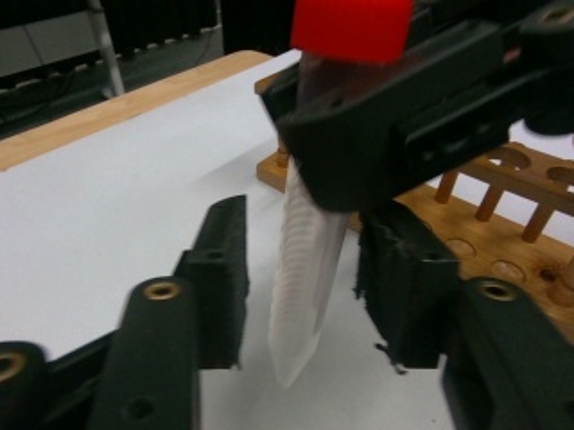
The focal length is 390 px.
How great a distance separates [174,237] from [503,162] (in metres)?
0.213

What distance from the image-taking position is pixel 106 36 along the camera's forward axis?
5.033 feet

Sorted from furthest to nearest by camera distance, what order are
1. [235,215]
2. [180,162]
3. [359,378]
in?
[180,162]
[359,378]
[235,215]

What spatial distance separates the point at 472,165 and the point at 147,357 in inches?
7.53

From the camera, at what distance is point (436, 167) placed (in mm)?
67

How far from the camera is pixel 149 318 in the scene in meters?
0.076

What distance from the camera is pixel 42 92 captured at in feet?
5.932

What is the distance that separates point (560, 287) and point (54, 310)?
29.4 centimetres

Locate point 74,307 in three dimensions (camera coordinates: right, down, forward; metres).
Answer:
(-0.130, 0.056, 0.231)

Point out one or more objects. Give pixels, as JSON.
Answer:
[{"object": "wooden peg rack", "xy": [519, 223]}]

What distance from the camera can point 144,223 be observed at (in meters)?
0.287

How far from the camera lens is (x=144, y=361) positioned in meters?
0.065

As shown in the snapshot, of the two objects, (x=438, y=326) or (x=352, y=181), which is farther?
(x=438, y=326)

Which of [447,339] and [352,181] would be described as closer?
[352,181]

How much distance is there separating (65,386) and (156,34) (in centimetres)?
247.8

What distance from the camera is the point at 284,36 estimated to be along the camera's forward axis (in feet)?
4.017

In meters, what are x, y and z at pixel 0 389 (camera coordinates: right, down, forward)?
(-0.047, 0.028, 0.061)

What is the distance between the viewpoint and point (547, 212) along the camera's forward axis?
0.804 feet
